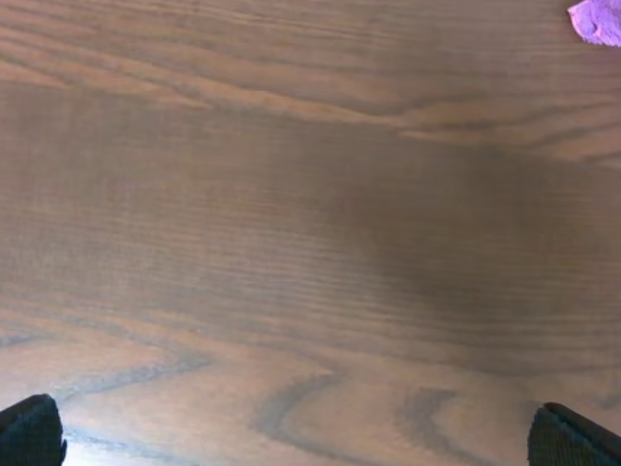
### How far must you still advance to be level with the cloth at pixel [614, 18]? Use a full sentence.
Projected onto the approach axis, the distance from the fingertips to the cloth at pixel [614, 18] comes to 35.5 cm.

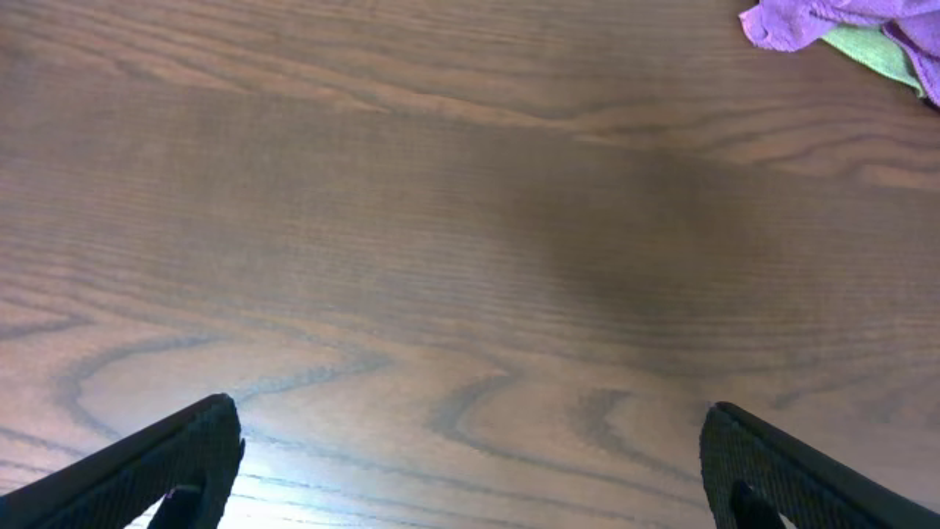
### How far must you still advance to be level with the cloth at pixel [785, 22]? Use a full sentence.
Projected onto the approach axis, the distance from the fingertips to the cloth at pixel [785, 22] comes to 35.5 cm.

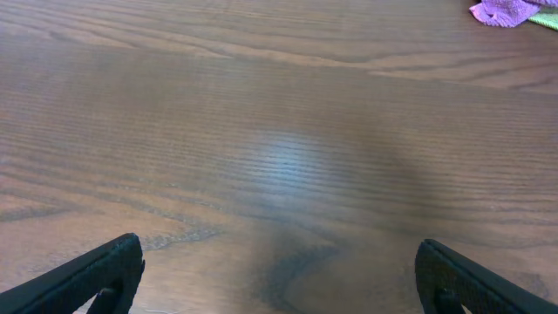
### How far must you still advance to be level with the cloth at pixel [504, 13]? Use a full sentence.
Projected onto the approach axis, the distance from the fingertips to the cloth at pixel [504, 13] comes to 30.2 cm.

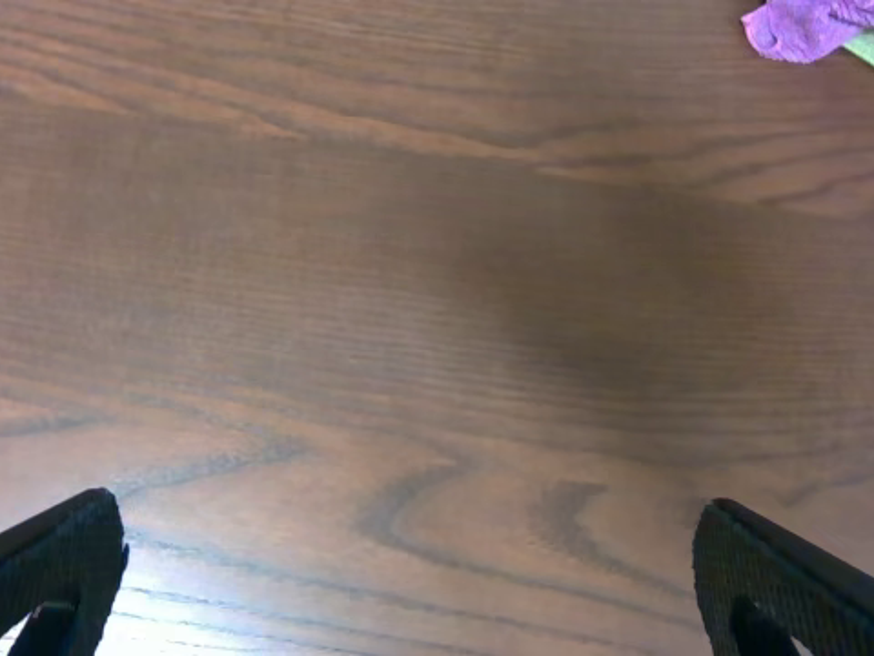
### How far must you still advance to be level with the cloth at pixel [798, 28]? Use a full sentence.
Projected onto the approach axis, the distance from the fingertips to the cloth at pixel [798, 28] comes to 35.5 cm.

